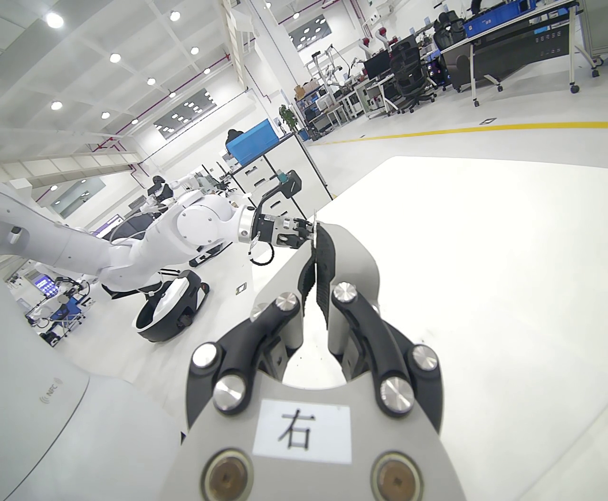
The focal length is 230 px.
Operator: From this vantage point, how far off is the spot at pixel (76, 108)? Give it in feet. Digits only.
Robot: 13.4
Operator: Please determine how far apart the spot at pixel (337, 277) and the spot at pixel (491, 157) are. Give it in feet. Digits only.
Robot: 7.2
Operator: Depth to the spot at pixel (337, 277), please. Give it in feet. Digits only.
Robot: 0.3
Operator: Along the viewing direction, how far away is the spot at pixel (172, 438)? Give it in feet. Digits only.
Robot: 1.1
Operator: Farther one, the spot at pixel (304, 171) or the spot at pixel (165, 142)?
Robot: spot at pixel (165, 142)
